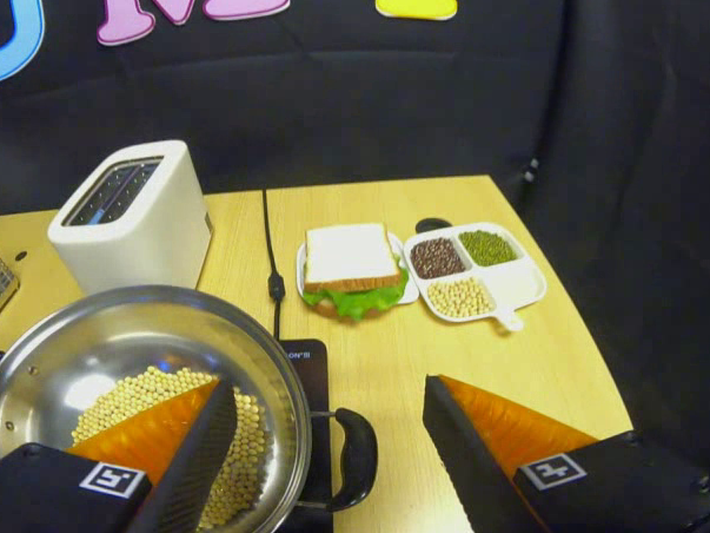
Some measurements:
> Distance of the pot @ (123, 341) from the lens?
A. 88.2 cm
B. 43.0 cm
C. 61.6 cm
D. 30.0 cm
D
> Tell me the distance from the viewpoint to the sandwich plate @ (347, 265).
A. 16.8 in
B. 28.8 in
A
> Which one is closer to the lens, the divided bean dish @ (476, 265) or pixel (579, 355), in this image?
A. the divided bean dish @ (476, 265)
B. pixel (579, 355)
B
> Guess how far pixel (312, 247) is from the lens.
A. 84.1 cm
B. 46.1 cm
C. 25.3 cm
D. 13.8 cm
B
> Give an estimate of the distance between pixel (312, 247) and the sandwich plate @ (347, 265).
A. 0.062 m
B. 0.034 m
A
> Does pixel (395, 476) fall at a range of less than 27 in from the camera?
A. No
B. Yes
B
